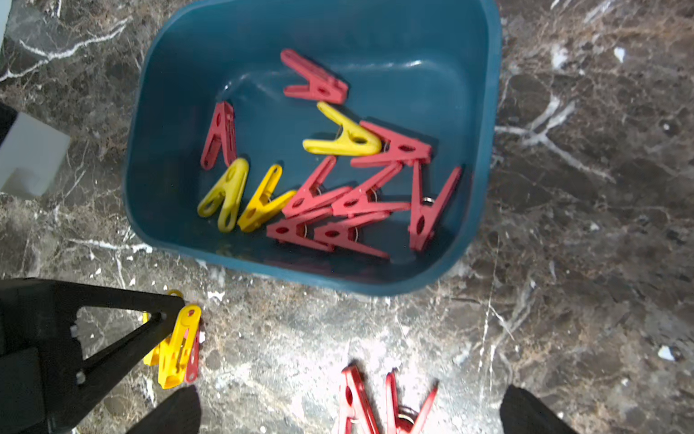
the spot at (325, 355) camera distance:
22.4 cm
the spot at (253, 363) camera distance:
24.4 cm
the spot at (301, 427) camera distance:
22.3 cm
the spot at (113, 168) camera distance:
33.5 cm
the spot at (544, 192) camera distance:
18.7 cm
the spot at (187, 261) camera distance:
28.1 cm
